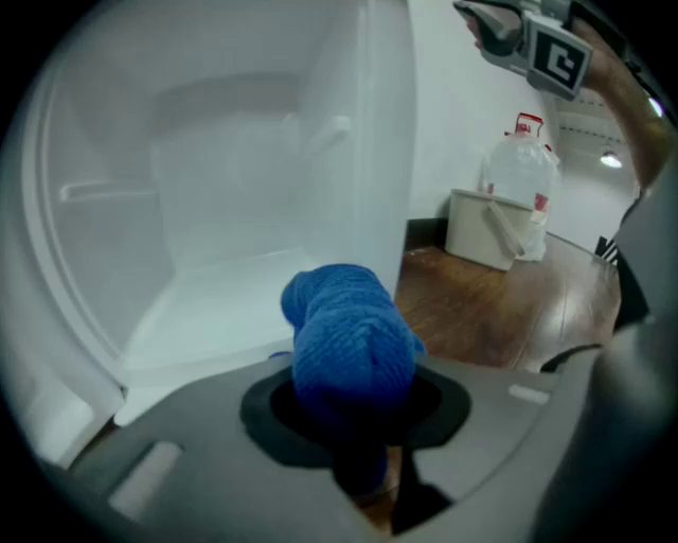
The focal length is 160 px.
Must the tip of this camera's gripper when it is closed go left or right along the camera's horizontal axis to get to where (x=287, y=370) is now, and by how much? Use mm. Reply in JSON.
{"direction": "left", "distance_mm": 37}

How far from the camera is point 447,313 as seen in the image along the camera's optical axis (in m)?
0.235

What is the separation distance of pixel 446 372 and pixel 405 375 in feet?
0.070

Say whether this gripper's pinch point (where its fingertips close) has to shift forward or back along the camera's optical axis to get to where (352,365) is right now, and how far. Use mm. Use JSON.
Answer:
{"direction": "back", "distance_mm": 47}

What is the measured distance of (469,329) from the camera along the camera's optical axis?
0.659 feet

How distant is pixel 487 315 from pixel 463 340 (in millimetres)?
86

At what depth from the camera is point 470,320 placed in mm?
214

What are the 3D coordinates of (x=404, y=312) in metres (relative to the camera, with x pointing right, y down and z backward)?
(0.096, 0.068, -0.246)

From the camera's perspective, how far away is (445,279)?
0.316 m

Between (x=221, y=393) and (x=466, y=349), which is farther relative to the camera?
(x=466, y=349)

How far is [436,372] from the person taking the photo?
64mm

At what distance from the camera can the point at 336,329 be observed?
0.219 feet

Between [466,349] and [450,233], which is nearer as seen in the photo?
[466,349]

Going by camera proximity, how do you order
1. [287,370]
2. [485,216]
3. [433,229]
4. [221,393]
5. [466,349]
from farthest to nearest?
[433,229]
[485,216]
[466,349]
[287,370]
[221,393]

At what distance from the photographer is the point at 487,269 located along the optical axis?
1.098ft

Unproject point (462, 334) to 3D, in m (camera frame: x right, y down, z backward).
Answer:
(0.173, 0.095, -0.196)

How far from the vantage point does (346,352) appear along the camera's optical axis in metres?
0.064

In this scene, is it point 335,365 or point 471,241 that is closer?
point 335,365

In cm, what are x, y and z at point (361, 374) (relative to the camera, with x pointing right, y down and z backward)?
(0.7, 4.6, -6.3)

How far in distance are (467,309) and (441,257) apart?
208 millimetres

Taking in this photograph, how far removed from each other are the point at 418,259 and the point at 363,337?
0.391 metres

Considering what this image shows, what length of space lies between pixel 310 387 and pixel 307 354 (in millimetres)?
16

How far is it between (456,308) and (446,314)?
2.8cm

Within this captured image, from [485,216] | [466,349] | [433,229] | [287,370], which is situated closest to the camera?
[287,370]

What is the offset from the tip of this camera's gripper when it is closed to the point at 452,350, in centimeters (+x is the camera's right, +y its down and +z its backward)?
(13.7, 5.5, -6.8)

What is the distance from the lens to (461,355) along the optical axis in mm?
169

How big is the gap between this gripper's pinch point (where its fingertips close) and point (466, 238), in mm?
434
